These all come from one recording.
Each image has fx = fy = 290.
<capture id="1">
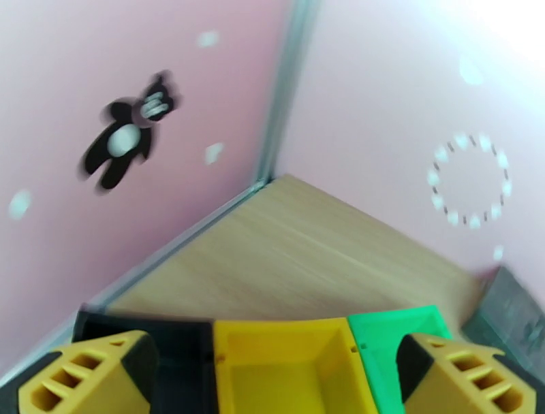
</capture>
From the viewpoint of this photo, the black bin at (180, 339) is 0.216 metres away.
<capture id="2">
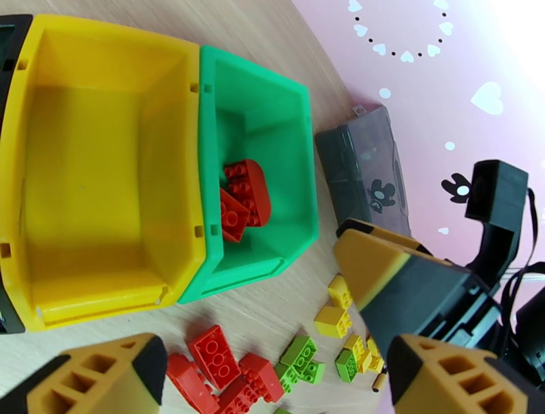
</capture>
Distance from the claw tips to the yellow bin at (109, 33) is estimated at 0.180 metres.
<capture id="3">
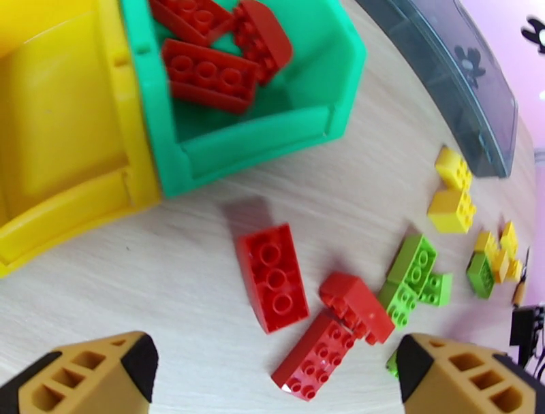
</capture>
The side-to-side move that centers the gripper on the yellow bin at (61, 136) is 0.137 metres left.
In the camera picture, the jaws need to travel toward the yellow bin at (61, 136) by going up.
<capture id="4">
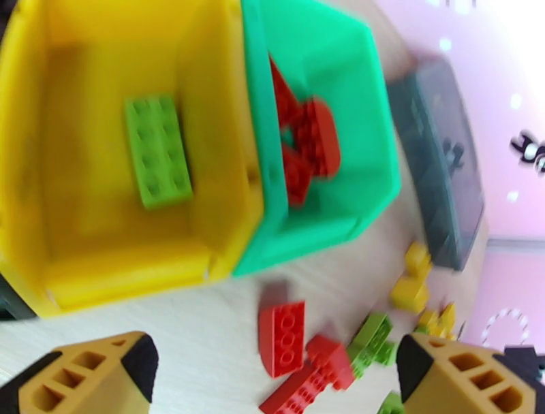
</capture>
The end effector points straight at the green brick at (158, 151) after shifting 0.069 metres left and 0.045 metres up.
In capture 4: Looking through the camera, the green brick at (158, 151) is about 0.153 metres away.
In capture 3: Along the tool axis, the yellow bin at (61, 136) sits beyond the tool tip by 0.086 metres.
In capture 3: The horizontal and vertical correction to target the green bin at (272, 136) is 0.003 metres left and 0.051 metres up.
